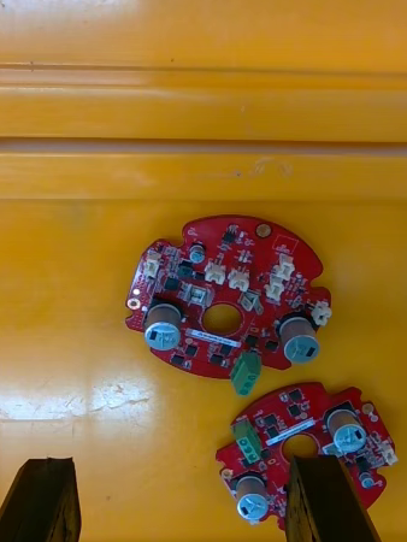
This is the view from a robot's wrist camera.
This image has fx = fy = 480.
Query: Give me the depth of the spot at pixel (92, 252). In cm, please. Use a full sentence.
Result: The spot at pixel (92, 252) is at a depth of 21.6 cm.
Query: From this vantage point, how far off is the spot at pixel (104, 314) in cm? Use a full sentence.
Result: The spot at pixel (104, 314) sits 23.0 cm from the camera.
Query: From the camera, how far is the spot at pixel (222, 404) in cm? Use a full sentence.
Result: The spot at pixel (222, 404) lies at roughly 25.6 cm from the camera.
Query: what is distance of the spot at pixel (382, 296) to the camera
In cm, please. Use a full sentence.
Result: The spot at pixel (382, 296) is at a depth of 23.6 cm.
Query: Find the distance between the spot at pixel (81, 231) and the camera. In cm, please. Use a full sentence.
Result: In camera coordinates, the spot at pixel (81, 231) has a depth of 21.2 cm.
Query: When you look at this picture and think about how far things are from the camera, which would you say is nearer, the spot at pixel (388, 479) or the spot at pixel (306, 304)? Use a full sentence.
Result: Between the spot at pixel (306, 304) and the spot at pixel (388, 479), the nearer to the camera turns out to be the spot at pixel (306, 304).
